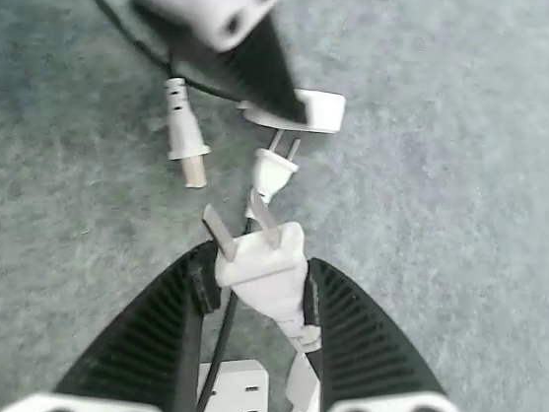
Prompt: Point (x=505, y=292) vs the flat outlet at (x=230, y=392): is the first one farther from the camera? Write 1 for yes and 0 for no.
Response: 1

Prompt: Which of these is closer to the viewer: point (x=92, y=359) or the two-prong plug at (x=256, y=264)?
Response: Point (x=92, y=359).

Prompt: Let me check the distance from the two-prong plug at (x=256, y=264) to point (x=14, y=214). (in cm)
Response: 13.2 cm.

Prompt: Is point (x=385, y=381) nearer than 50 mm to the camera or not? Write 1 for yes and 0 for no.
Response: 0

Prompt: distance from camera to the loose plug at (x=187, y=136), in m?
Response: 0.212 m.

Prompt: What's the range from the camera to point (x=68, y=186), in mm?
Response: 205 mm.

